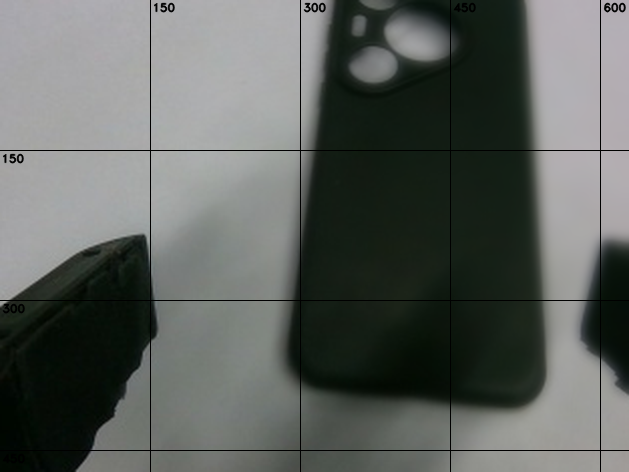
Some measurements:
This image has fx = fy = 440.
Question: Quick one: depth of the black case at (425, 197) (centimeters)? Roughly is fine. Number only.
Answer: 14

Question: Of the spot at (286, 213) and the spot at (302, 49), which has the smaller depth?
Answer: spot at (286, 213)

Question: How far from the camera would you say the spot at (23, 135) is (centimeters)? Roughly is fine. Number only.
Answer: 17

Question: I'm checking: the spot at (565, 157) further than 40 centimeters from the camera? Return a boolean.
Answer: False

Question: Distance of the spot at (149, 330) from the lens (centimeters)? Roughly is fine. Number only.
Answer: 9

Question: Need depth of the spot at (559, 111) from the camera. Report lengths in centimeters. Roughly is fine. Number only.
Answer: 17

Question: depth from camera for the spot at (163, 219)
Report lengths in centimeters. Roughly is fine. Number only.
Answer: 15

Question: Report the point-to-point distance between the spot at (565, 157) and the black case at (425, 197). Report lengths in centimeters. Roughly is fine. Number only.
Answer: 6

